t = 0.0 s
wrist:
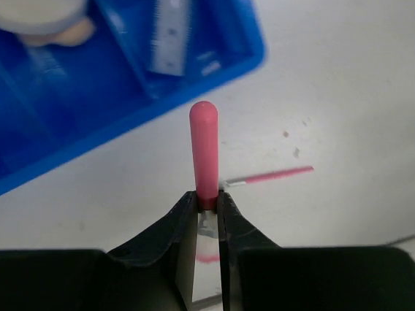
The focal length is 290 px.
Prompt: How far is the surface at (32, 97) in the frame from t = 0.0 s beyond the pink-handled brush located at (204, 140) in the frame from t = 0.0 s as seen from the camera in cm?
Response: The surface at (32, 97) in the frame from t = 0.0 s is 14.9 centimeters farther back.

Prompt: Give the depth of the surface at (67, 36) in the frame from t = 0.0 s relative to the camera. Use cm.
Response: That's 22.5 centimeters.

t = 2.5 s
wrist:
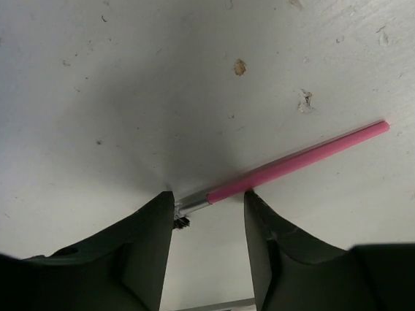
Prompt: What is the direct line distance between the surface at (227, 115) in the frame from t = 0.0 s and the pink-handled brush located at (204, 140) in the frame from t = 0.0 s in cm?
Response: Roughly 19.1 centimeters.

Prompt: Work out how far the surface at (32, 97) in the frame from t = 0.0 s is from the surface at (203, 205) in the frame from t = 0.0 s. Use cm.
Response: Roughly 21.4 centimeters in a straight line.

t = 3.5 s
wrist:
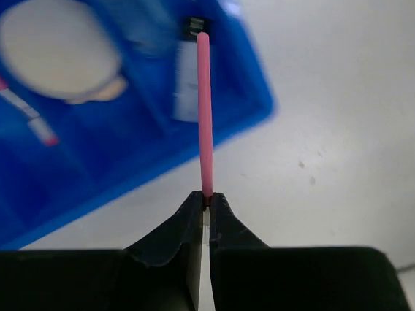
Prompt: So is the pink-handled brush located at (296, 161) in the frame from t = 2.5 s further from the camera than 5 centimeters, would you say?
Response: yes

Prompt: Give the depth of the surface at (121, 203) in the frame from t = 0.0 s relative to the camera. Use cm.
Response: Estimated at 31.9 centimeters.

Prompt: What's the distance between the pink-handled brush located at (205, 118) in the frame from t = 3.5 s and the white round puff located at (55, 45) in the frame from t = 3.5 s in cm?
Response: They're about 18.2 centimeters apart.

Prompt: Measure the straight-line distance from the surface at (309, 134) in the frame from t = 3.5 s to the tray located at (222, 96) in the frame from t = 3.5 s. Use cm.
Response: Around 10.9 centimeters, point to point.

